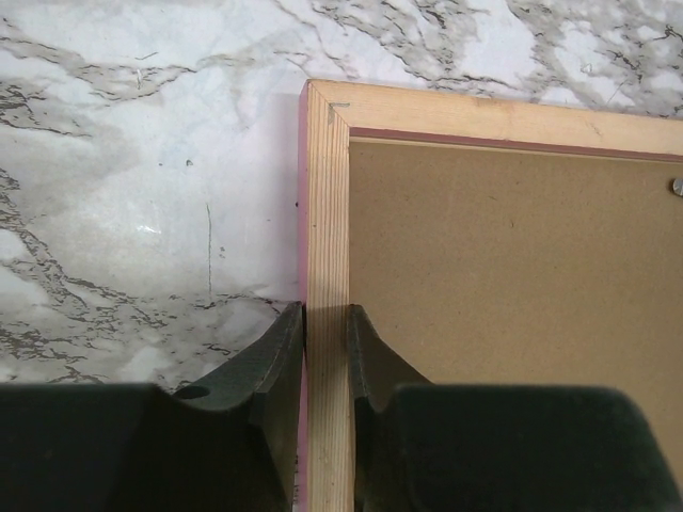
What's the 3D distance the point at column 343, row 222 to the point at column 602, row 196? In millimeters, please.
121 millimeters
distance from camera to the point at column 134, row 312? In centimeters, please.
14.6 centimeters
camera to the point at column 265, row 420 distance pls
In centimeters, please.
7.5 centimeters
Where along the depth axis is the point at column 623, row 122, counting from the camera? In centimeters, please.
16.9 centimeters
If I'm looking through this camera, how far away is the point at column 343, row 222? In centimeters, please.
14.2 centimeters
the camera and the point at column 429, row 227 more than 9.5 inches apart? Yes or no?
no
